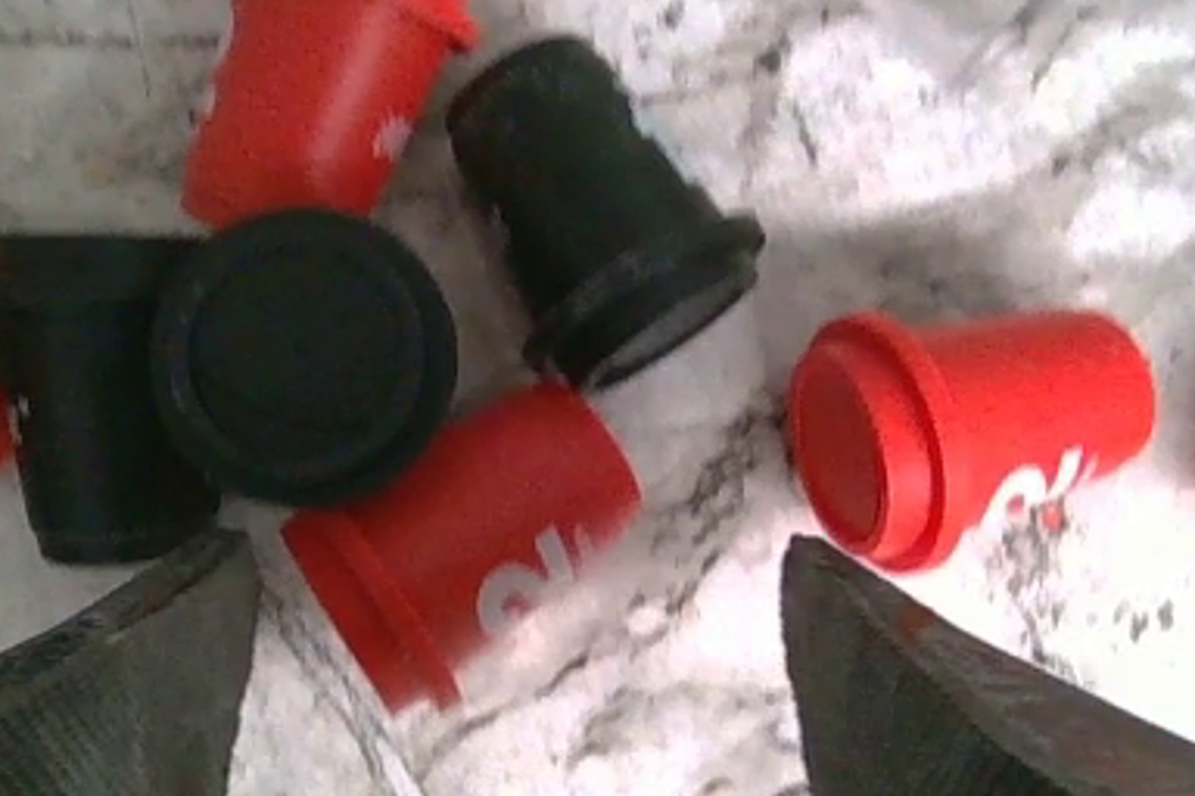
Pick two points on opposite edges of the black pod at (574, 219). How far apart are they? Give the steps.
Physical size ≈ 4.5 cm
Edges: (458, 93), (686, 340)
Size in the image = √((686 − 458)² + (340 − 93)²) = 336 px
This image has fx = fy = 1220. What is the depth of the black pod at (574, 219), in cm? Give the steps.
Depth = focal length × physical size ÷ size in the image = 1220 × 4.5 ÷ 336 = 16.3 cm
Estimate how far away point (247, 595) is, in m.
0.16
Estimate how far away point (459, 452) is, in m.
0.16
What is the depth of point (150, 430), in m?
0.16
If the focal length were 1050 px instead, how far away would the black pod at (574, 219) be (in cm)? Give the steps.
Depth = focal length × physical size ÷ size in the image = 1050 × 4.5 ÷ 336 = 14.1 cm
